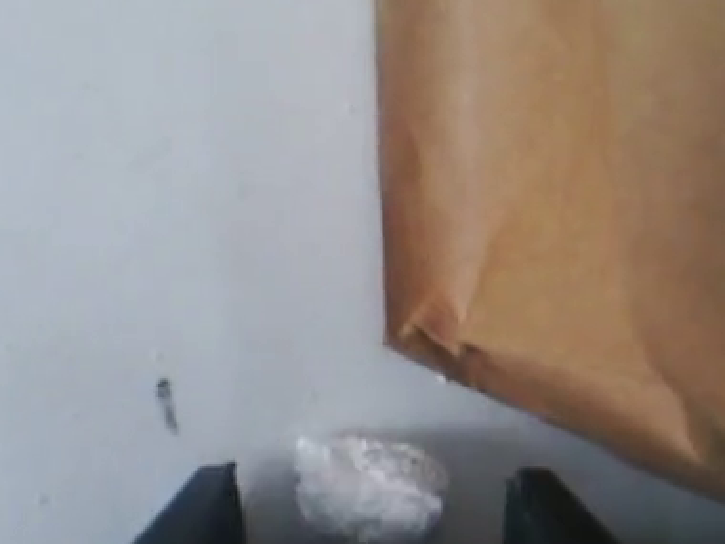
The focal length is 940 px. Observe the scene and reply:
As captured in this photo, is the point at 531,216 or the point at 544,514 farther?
the point at 531,216

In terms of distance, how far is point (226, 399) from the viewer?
12.5cm

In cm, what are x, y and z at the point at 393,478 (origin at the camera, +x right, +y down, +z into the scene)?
(0.4, 2.7, 12.4)

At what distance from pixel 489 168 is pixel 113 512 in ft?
0.220

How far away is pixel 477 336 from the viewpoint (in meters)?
0.129

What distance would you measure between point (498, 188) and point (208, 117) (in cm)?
4.1

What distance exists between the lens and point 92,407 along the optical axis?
0.390 feet

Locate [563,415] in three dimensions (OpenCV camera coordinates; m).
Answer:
(0.028, 0.020, 0.132)

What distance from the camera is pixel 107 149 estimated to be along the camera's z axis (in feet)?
0.398

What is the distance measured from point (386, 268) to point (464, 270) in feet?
0.039

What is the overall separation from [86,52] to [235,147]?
0.073 feet

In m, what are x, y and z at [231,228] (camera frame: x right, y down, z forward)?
(-0.018, -0.006, 0.127)

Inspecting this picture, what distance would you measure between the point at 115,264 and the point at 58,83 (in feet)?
0.078

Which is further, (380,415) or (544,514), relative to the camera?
(380,415)

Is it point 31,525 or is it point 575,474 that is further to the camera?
point 575,474

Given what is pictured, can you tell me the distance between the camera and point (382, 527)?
0.402 feet

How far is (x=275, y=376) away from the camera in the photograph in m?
0.128

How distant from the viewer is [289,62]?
13.1cm

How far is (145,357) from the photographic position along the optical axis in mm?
122

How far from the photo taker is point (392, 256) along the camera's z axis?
13.5 centimetres
